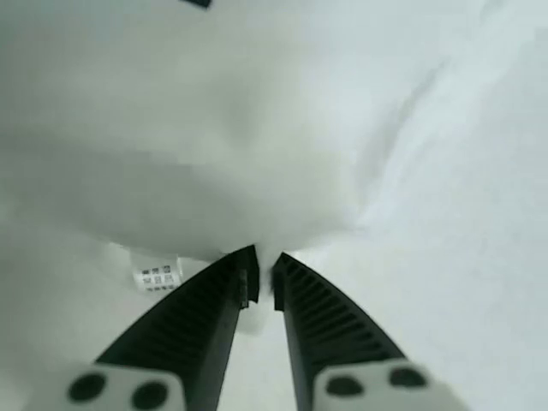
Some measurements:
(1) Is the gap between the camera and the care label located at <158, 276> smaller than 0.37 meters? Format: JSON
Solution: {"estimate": true}
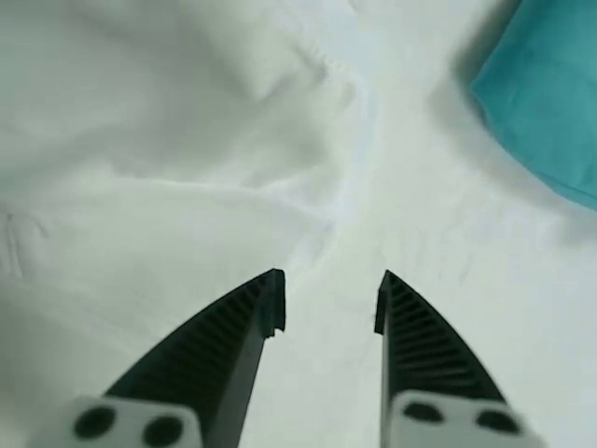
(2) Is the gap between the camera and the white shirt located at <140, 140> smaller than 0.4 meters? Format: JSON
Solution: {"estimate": true}
